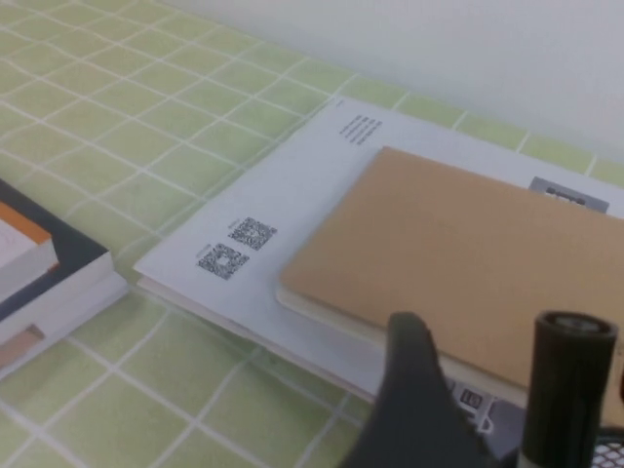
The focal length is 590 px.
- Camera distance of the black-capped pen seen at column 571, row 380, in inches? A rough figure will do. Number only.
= 5
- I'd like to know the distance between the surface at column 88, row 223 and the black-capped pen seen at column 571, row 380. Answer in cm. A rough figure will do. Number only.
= 30
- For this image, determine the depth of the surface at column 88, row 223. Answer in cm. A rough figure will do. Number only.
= 35
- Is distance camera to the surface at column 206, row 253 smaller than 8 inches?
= No
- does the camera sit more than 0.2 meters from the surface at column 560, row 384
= No
